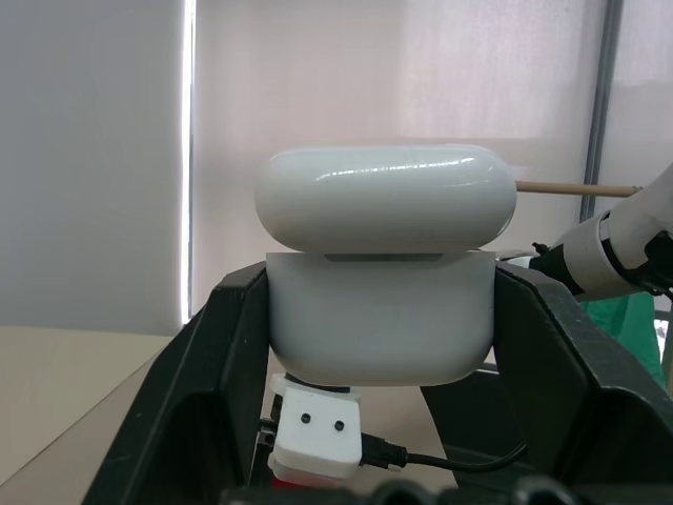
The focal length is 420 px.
Find out if pixel (605, 166) is farther than 0.7m from the camera
Yes or no?
Answer: yes
Do you have the small glossy white rounded case in sight? Yes or no?
Answer: yes
For my depth test, please say which of pixel (305, 461) and pixel (486, 173) is the farther object.
Answer: pixel (305, 461)
